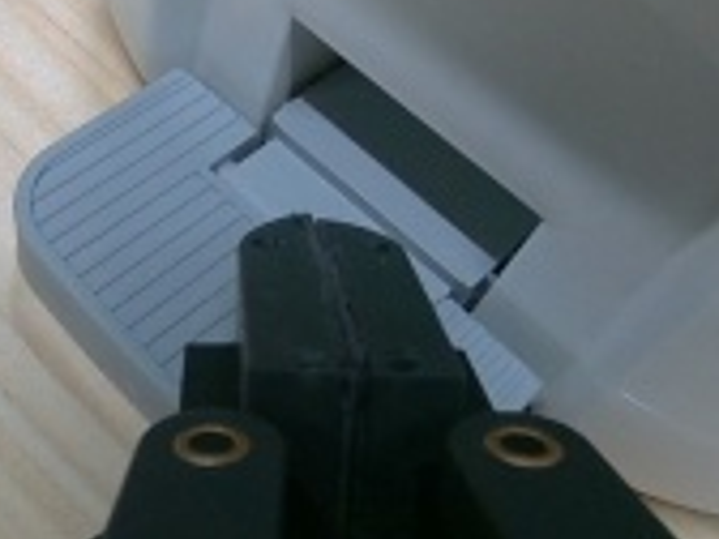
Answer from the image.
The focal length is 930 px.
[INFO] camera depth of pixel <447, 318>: 120 millimeters
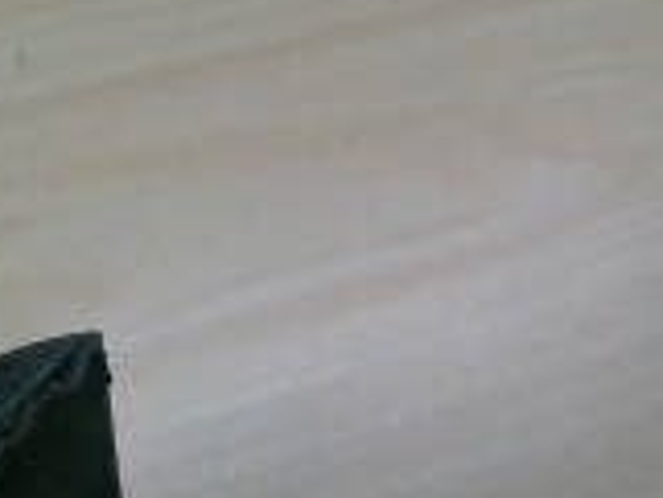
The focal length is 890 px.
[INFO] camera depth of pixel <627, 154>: 171 millimeters
